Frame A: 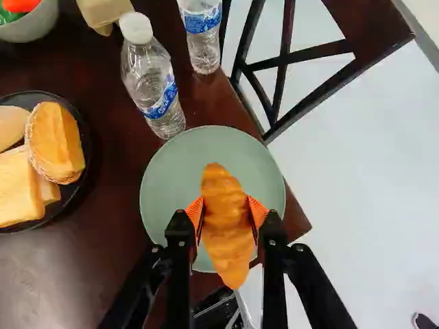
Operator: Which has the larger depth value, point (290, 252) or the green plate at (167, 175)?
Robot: the green plate at (167, 175)
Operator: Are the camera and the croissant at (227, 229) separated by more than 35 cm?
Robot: no
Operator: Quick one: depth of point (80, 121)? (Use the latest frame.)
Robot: approx. 29.3 cm
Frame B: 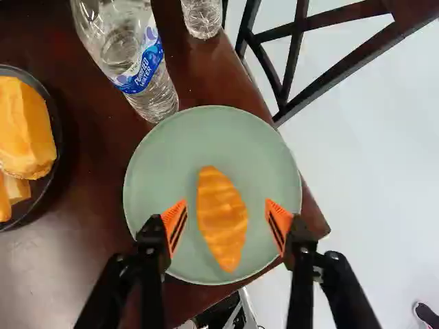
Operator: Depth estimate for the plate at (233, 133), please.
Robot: approx. 25.8 cm
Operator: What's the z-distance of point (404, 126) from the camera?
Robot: approx. 111.0 cm
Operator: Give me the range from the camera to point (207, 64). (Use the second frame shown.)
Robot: approx. 27.1 cm
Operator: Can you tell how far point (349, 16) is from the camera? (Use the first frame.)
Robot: approx. 30.5 cm
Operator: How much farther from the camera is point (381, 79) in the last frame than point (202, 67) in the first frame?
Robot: 79.5 cm
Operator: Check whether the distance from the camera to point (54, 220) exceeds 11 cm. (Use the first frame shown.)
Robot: yes
